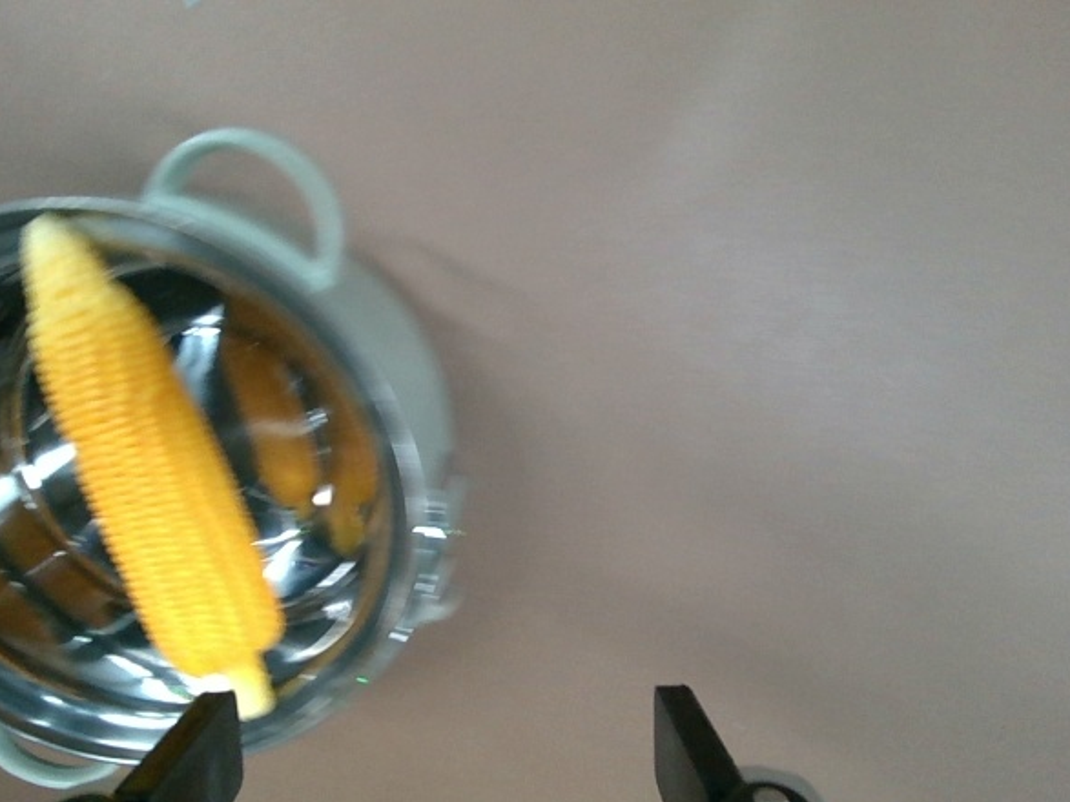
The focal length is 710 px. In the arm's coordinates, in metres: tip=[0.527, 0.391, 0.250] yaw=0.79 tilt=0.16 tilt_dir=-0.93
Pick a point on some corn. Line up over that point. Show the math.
Corn: pixel (157, 483)
Where the gripper would land: (483, 424)
Offset right in the image ≈ -0.121 m
Offset up in the image ≈ 0.014 m, after correcting for the viewing angle (in raw pixels, the point is below the landing spot)
Image right, in the arm's axes = (cos(yaw), sin(yaw)) = (cos(0.79), sin(0.79)) = (0.704, 0.710)
Image up, in the arm's axes = (-sin(yaw), cos(yaw)) = (-0.710, 0.704)
Move = offset right × image right + offset up × image up = -0.121 × (0.704, 0.710) + 0.014 × (-0.710, 0.704) = (-0.095, -0.076) m
New position = tip + move = (0.527, 0.391) + (-0.095, -0.076) = (0.432, 0.315) m
Length of the move = √((-0.095)² + (-0.076)²) = 0.122 m
Lined up already (within 0.02 m)? 0.122 ≥ 0.02, so no
